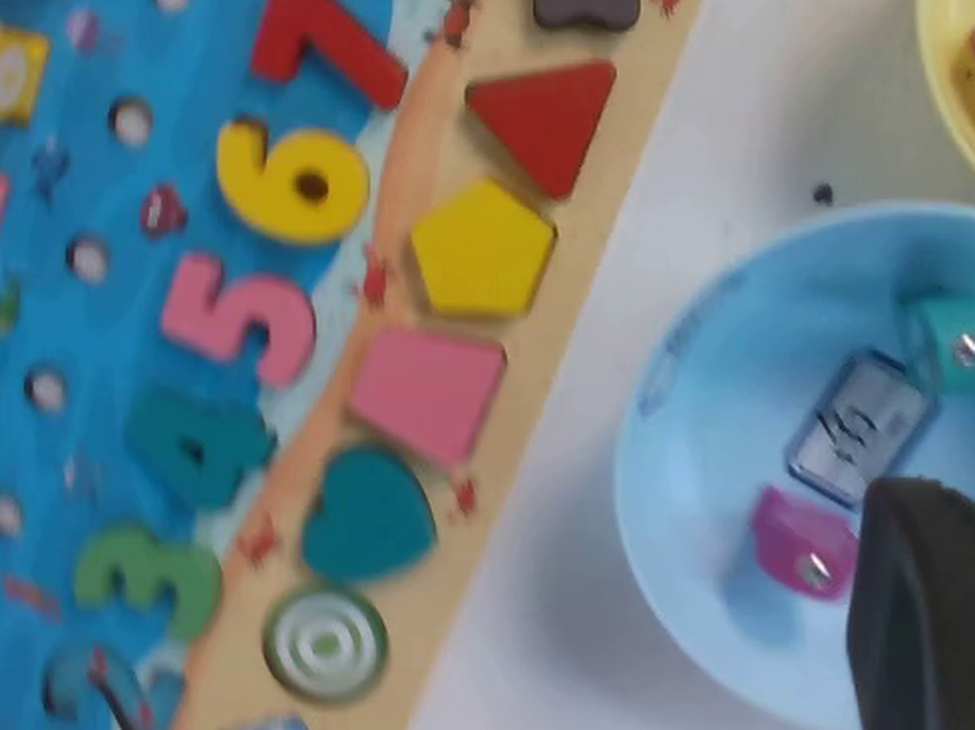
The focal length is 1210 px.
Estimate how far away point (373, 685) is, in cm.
33.2
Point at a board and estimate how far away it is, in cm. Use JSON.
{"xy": [26, 671], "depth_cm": 34.6}
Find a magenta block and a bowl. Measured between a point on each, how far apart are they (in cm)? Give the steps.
Magenta block: at (800, 540), depth: about 29.1 cm
Bowl: at (739, 372), depth: about 30.4 cm
Difference in the image plane: about 4.1 cm
Depth difference = 30.4 - 29.1 = 1.3 cm
Straight-line distance = sqrt(difference in the image plane^2 + depth difference^2) = sqrt(4.1^2 + 1.3^2) = 4.3 cm
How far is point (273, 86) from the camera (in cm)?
31.6
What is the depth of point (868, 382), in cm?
30.0
